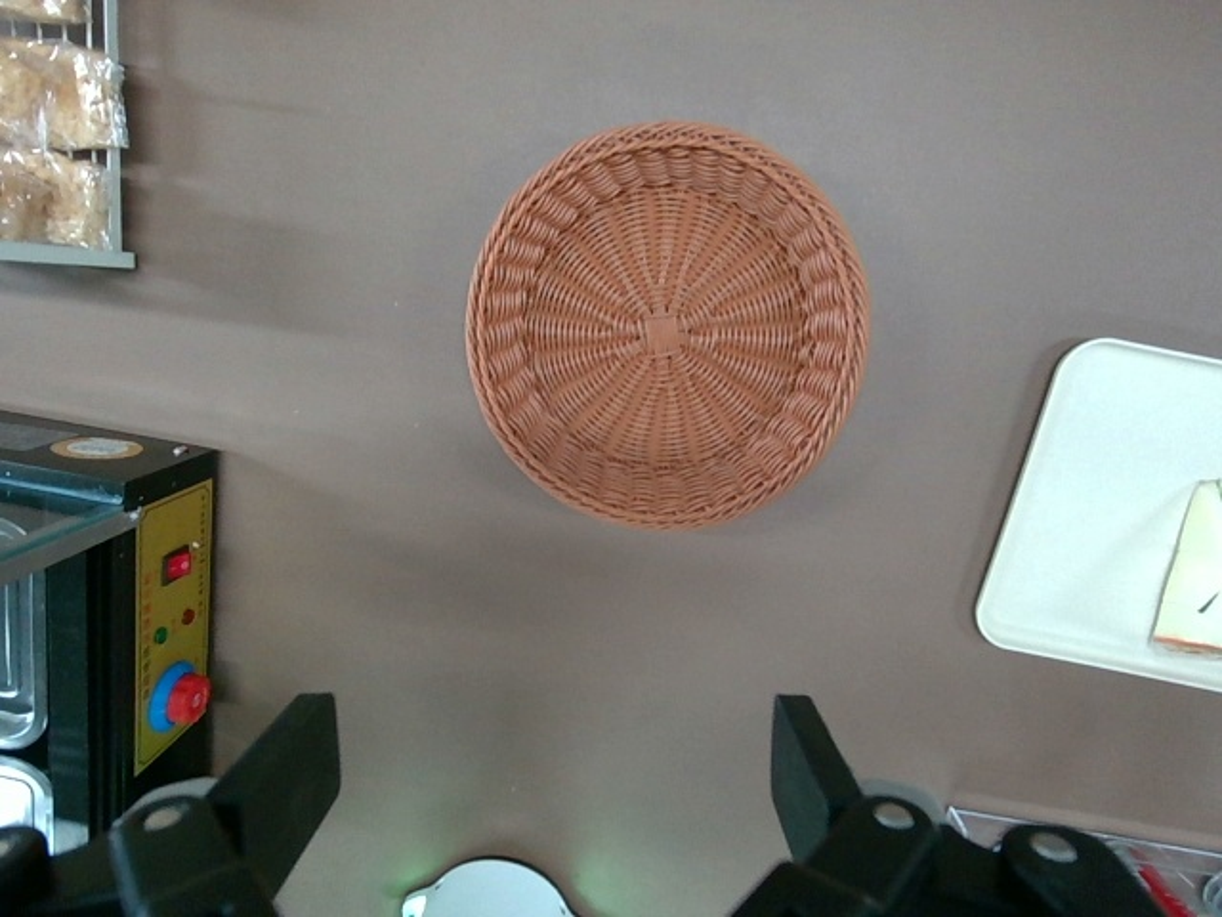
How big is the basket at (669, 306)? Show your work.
Actual size ≈ 29.0 cm
Edge pixels: (667, 123), (667, 528)
Size in pixels = 528 − 123 = 405 px
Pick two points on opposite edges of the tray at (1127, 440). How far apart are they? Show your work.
Actual size ≈ 26.8 cm
Edge pixels: (1095, 665), (1159, 348)
Size in pixels = √((1159 − 1095)² + (665 − 348)²) = 323 px
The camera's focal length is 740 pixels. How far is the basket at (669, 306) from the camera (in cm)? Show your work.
Depth = focal length × actual size ÷ size in pixels = 740 × 29.0 ÷ 405 = 53.0 cm
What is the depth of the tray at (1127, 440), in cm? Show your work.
Depth = focal length × actual size ÷ size in pixels = 740 × 26.8 ÷ 323 = 61.4 cm
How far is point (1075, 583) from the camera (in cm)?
61.7
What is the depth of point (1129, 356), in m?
0.572
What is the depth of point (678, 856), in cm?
70.7
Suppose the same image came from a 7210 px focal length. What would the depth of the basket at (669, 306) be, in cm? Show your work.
Depth = focal length × actual size ÷ size in pixels = 7210 × 29.0 ÷ 405 = 516.3 cm
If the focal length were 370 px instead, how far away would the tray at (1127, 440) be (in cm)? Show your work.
Depth = focal length × actual size ÷ size in pixels = 370 × 26.8 ÷ 323 = 30.7 cm
